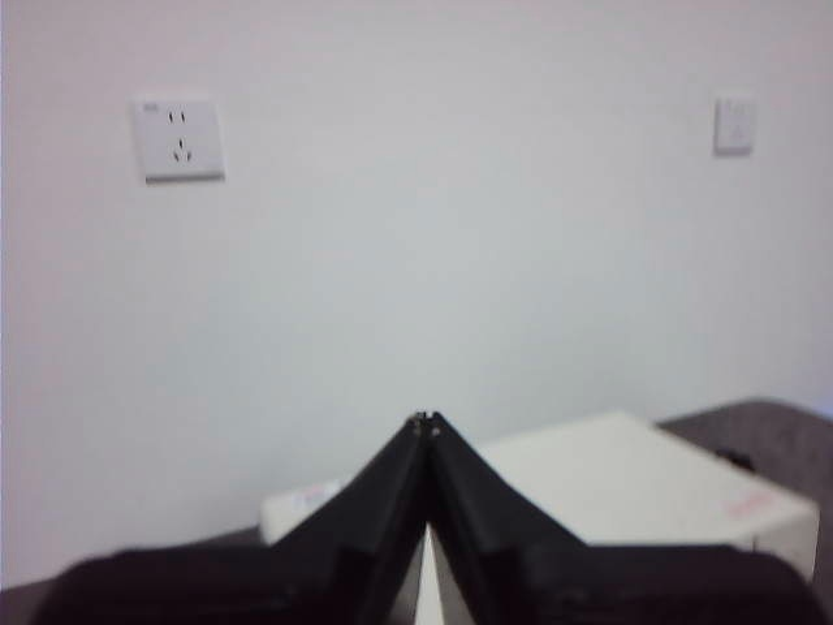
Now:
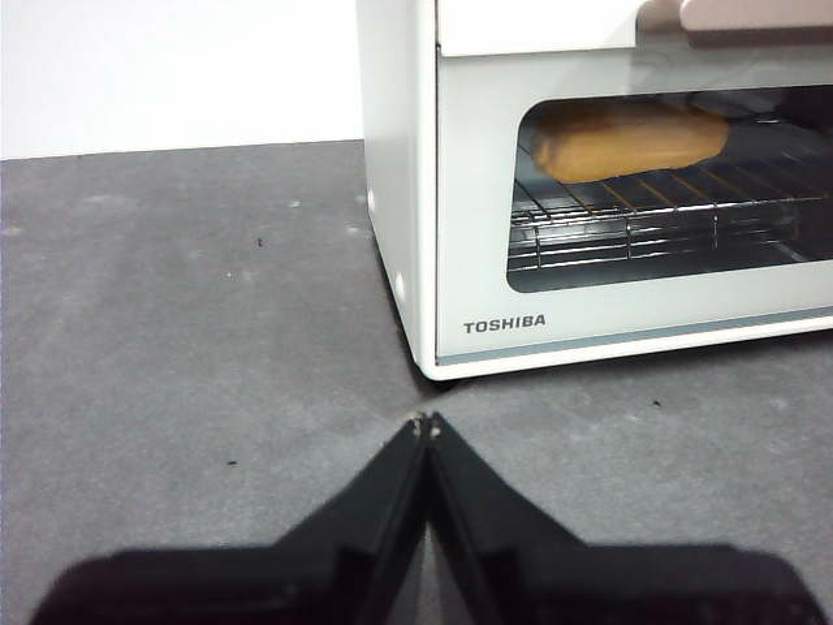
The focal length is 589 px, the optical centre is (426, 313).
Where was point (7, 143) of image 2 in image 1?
out of view
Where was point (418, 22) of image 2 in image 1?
out of view
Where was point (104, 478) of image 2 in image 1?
out of view
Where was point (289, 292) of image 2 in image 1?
out of view
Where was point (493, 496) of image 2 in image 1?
on the gripper
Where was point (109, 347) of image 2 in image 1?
out of view
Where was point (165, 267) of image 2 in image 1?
out of view
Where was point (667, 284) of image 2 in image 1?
out of view
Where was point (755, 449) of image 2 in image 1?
out of view
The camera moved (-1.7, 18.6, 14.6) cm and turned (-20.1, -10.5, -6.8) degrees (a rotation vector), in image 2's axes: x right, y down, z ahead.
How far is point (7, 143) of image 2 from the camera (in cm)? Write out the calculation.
In image 1: out of view, so can't triangulate
Estimated depth ≈ 66.0 cm
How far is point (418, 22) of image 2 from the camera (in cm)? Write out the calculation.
In image 1: out of view, so can't triangulate
Estimated depth ≈ 20.4 cm
